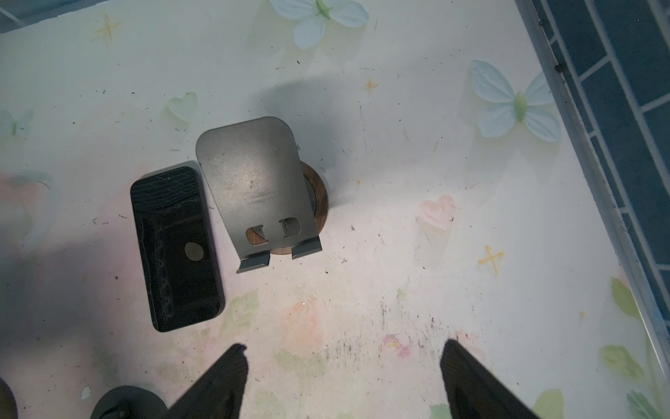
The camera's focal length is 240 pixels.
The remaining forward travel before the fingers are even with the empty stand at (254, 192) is 10.7cm.
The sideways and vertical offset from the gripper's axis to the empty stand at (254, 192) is 6.3cm to the left and 2.4cm up.
